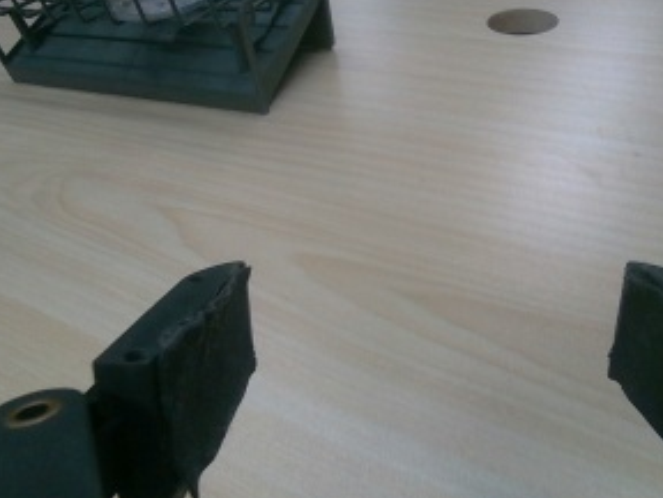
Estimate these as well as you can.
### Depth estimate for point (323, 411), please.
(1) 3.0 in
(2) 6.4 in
2

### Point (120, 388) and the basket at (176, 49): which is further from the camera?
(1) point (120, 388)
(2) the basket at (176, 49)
2

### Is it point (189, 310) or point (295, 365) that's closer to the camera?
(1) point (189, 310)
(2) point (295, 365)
1

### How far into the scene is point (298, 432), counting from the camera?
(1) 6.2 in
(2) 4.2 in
1

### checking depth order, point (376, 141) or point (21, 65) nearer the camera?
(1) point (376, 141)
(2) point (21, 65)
1

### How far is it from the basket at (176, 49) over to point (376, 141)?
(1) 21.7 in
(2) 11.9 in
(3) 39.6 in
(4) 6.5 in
4

